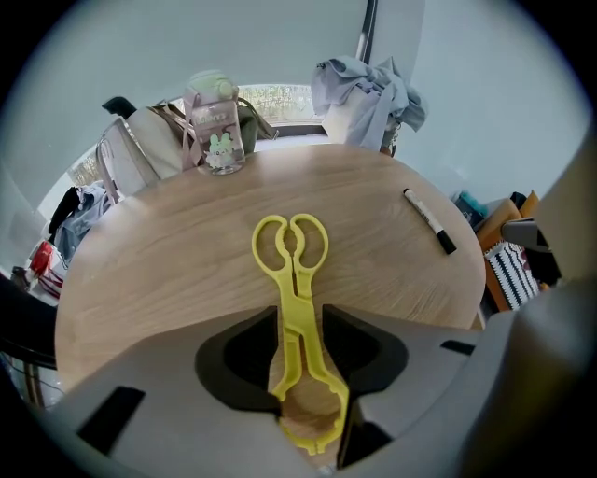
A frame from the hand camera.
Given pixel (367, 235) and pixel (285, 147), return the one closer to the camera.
pixel (367, 235)
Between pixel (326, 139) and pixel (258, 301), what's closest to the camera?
pixel (258, 301)
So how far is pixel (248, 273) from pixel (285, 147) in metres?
around 0.332 metres
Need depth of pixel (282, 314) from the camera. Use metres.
around 0.112 metres
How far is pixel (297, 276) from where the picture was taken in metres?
around 0.122 metres
